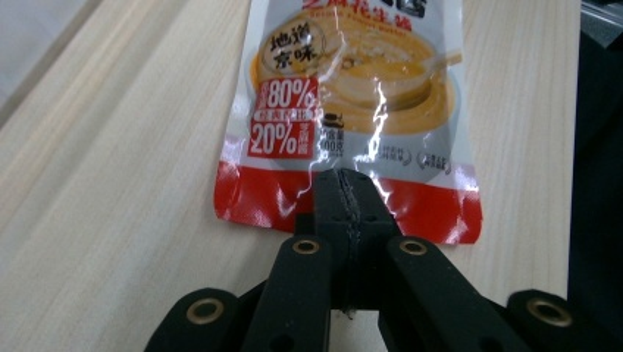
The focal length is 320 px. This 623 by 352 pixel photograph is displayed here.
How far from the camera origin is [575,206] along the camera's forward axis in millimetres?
197

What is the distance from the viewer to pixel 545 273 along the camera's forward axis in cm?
11.7

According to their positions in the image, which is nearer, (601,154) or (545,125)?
(545,125)

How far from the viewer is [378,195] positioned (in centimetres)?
8.4

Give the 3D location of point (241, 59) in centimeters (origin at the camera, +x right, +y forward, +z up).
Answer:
(-2.8, 12.7, 4.7)

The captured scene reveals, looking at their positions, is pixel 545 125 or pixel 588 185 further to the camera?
pixel 588 185

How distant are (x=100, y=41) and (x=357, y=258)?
130mm

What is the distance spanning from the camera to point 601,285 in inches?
6.93

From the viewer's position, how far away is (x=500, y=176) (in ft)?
0.42

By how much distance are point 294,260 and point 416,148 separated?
68 millimetres

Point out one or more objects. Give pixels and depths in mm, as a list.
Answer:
- pouch (346, 81): 112 mm

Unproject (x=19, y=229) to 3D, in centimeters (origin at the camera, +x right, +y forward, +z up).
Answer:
(-9.4, 10.2, -1.7)

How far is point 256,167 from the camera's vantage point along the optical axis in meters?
0.11

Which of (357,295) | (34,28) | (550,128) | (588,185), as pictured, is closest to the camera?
(357,295)

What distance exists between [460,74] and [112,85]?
0.465 ft

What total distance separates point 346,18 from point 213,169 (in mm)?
75

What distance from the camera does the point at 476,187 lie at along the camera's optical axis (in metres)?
0.12

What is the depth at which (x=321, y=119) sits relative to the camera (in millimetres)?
109
